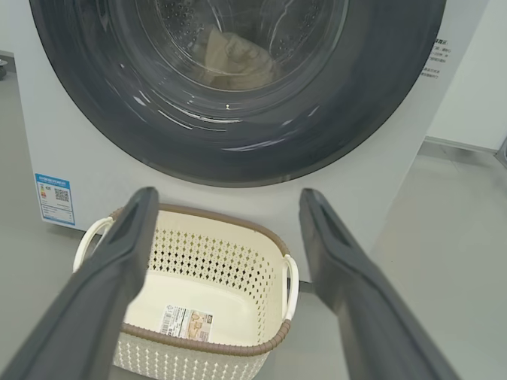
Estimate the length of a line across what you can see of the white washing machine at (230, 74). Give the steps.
Physical size ≈ 57.7 cm
Endpoints: (17, 74), (452, 74)
Apparent size = 452 − 17 = 435 px
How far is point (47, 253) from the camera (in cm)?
65.7
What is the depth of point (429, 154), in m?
1.220
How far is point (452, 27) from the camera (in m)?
0.403
